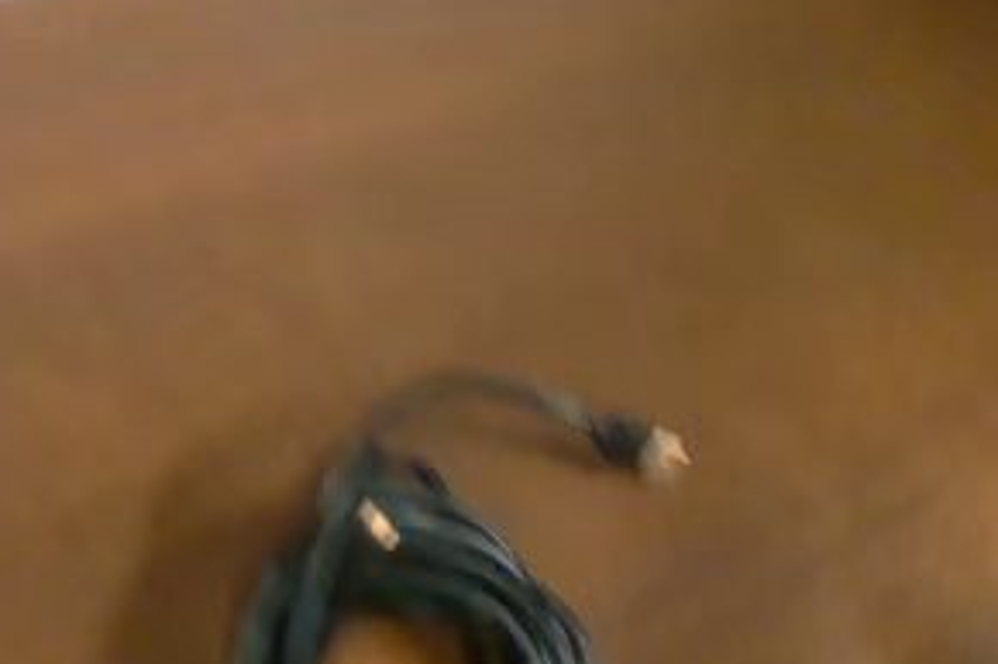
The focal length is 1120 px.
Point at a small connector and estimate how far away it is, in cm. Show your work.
Location: (641, 445)
Opposite edges: (594, 426), (685, 467)
Span in the image = √((685 - 594)² + (467 - 426)²) = 100 px
True span ≈ 3.8 cm
Distance = focal length · true span / span in the image = 1120 · 3.8 / 100 = 42.6 cm
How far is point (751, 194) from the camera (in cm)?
53.1
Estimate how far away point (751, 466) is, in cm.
44.0
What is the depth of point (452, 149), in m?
0.498
